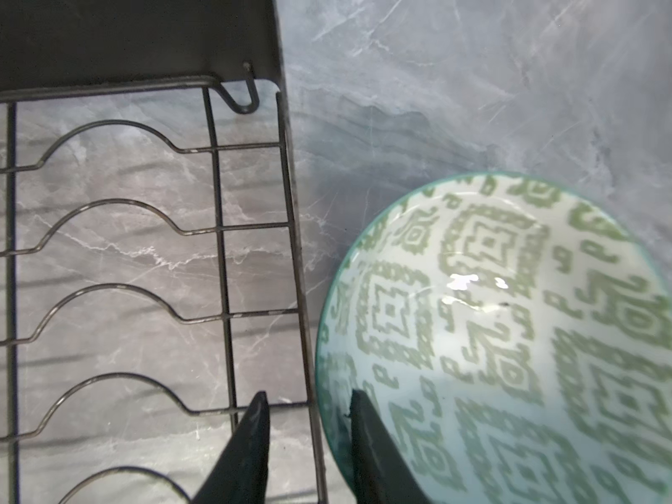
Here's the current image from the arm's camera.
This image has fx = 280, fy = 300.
To line the hand up with the dish rack seen at (89,38), how far left or right, and how far up or down?
[A] right 8.0 cm; up 10.4 cm [B] left 8.0 cm; down 10.4 cm [C] right 8.0 cm; down 10.4 cm [D] left 8.0 cm; up 10.4 cm
[D] left 8.0 cm; up 10.4 cm
Please estimate how far the dish rack seen at (89,38) lies ahead of the gripper tips along its pointing axis.
[A] 13.3 cm [B] 6.6 cm [C] 26.8 cm [D] 3.3 cm
[B] 6.6 cm
How long is a straight line from the fingertips to the pale green bowl seen at (505,328)?
[A] 10.0 cm [B] 6.3 cm [C] 25.6 cm [D] 16.0 cm
[A] 10.0 cm
